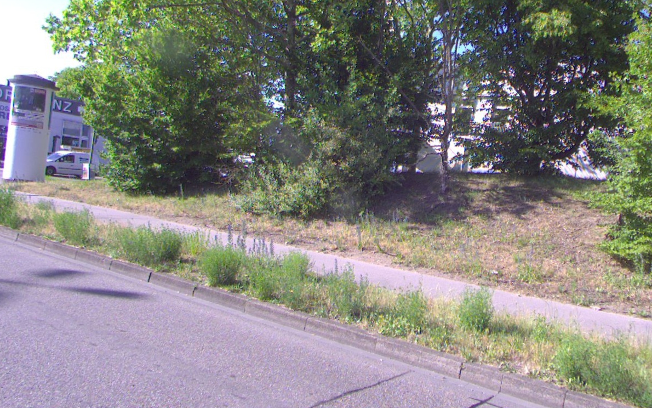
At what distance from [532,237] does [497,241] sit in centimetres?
76

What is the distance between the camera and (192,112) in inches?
674

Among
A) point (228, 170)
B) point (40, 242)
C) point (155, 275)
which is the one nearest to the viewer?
point (155, 275)

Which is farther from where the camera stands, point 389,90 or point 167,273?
point 389,90

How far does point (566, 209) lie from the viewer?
476 inches

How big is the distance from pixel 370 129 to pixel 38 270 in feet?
32.0

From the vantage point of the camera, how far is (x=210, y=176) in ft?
58.6

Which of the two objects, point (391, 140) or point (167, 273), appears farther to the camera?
point (391, 140)

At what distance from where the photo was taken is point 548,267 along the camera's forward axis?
9.78 metres

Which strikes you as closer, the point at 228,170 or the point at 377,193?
the point at 377,193

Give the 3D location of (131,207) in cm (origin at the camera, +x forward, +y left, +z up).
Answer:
(1671, 553, -10)

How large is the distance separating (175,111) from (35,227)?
21.1ft

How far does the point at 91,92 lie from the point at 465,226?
13.6 meters

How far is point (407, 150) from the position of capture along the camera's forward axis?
15.8 m

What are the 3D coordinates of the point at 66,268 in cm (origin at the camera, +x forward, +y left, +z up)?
(877, 383, -94)

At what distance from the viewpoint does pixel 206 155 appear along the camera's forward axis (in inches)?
714

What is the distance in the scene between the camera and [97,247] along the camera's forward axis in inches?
390

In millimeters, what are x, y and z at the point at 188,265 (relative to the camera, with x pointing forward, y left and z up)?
(8799, 2087, -913)

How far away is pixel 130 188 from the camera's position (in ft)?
60.4

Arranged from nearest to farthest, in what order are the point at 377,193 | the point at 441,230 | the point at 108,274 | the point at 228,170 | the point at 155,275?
the point at 155,275
the point at 108,274
the point at 441,230
the point at 377,193
the point at 228,170

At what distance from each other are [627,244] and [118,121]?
627 inches

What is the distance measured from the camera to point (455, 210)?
517 inches

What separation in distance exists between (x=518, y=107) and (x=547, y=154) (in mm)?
1693
